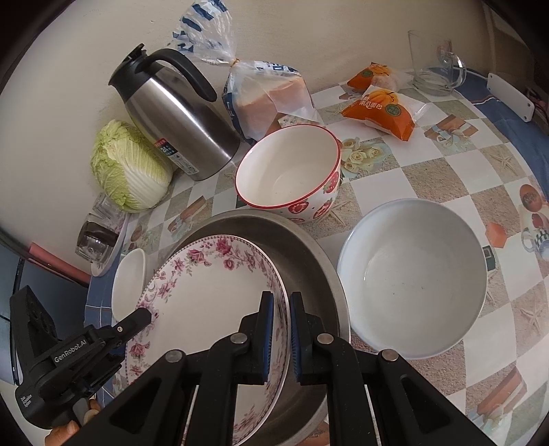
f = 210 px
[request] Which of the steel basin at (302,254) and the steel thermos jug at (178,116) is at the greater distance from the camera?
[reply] the steel thermos jug
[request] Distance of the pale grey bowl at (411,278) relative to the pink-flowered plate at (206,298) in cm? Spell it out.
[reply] eighteen centimetres
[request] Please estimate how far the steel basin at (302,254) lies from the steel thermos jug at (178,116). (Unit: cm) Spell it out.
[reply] twenty-eight centimetres
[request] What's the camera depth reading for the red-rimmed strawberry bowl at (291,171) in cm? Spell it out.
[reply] twenty-seven centimetres
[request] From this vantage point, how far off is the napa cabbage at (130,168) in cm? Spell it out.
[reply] thirty centimetres
